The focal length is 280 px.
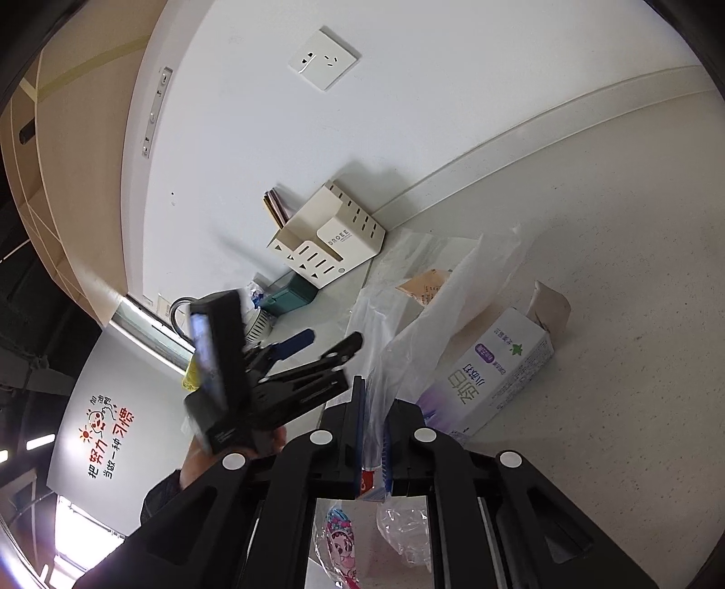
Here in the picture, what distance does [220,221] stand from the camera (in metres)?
0.690

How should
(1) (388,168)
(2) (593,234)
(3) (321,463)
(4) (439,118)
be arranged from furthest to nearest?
(1) (388,168), (4) (439,118), (2) (593,234), (3) (321,463)

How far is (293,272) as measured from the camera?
667 mm

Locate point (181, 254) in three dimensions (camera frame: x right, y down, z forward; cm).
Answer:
(-69.7, -21.8, 87.4)

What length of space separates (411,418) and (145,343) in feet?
11.706

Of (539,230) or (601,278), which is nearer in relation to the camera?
(601,278)

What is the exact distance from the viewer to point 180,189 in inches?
24.03

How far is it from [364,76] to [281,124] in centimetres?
19.0

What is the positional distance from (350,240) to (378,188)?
0.395 ft

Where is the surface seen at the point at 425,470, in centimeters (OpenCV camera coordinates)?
(1.6, 4.3, 6.7)

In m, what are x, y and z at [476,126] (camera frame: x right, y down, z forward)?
(0.183, -0.307, 0.361)

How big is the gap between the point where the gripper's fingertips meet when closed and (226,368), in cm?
10.9

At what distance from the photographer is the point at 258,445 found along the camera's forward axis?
186 mm

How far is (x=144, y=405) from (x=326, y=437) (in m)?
4.729

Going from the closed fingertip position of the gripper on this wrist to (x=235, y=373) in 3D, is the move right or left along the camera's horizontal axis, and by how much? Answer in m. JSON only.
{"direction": "left", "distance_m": 0.093}

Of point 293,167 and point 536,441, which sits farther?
point 293,167

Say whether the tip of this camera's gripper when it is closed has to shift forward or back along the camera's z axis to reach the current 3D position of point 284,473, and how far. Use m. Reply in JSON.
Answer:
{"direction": "back", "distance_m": 0.068}

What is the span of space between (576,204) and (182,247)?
1090 mm

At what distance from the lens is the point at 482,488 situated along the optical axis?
6.0cm

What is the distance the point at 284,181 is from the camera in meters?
0.550

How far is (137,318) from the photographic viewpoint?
7.863 feet

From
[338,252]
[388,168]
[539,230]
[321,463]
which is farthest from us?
[338,252]

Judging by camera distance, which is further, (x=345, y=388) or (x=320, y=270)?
(x=320, y=270)

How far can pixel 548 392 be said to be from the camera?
17.6 centimetres

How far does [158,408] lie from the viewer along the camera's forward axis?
3208 millimetres

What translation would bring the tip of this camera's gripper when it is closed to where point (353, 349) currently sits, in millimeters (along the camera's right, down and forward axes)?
(-12, -2, 131)

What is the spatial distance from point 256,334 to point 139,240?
72.9 centimetres
